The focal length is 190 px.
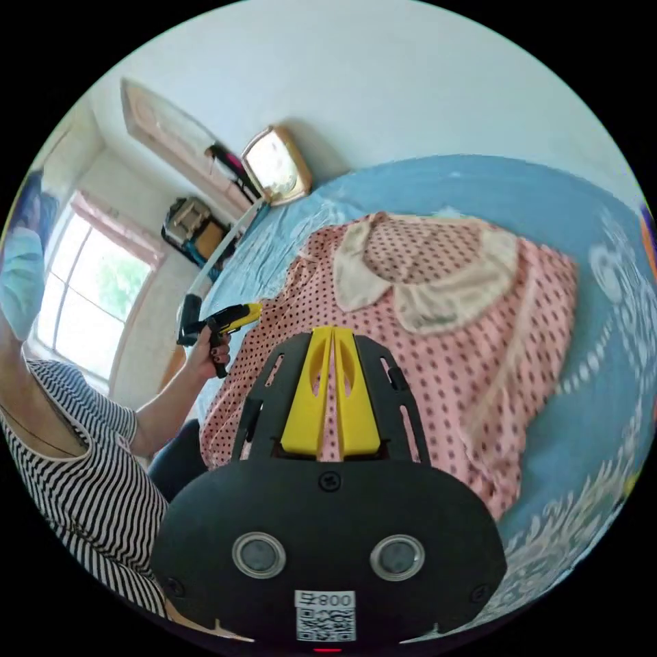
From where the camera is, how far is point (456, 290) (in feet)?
0.799

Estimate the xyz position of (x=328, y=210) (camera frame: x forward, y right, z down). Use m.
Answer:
(0.592, -0.010, -0.433)

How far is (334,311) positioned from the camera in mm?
369

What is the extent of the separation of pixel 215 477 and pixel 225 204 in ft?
8.567

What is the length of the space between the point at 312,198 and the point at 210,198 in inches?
73.66

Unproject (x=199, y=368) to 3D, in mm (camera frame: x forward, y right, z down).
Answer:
(339, -275, 71)

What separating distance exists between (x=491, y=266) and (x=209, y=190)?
8.544ft

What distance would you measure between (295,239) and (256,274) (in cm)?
20.7

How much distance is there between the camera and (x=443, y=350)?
0.722ft

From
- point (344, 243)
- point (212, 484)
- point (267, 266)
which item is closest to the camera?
point (212, 484)

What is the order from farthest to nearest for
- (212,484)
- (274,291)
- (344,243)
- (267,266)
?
(267,266) → (274,291) → (344,243) → (212,484)

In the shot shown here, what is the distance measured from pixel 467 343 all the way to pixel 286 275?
0.501 m

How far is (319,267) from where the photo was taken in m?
0.452

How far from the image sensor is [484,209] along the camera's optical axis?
0.848 ft

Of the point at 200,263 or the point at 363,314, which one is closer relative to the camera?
the point at 363,314

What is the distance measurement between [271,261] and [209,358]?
1.469 ft

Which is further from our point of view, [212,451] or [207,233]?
[207,233]

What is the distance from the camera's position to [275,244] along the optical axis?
71.8cm

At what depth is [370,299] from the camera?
32.7 centimetres

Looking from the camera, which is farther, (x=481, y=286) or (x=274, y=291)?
(x=274, y=291)

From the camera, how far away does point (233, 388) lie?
43.3cm

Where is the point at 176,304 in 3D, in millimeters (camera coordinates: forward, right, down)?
(2652, -2679, -514)

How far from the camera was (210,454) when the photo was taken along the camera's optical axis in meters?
0.379
